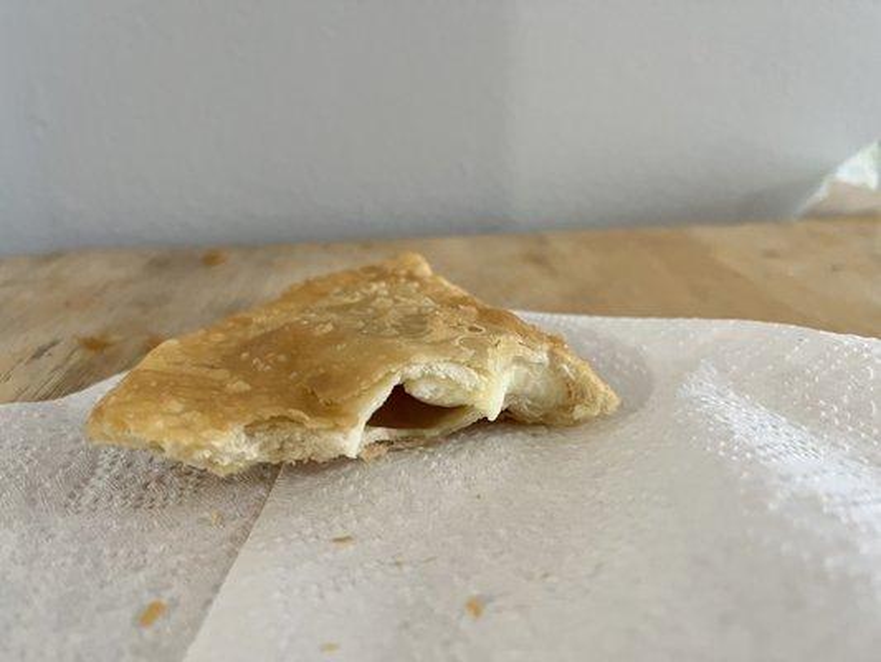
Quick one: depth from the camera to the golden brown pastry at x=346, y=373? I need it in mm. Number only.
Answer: 316
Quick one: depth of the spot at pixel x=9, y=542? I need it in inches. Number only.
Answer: 11.8
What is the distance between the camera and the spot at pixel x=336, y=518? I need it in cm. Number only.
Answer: 30.3
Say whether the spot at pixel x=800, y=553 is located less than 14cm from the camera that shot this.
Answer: no
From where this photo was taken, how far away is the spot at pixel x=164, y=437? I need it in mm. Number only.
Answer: 306
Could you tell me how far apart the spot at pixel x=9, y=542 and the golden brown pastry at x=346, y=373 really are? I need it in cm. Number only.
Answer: 7.2
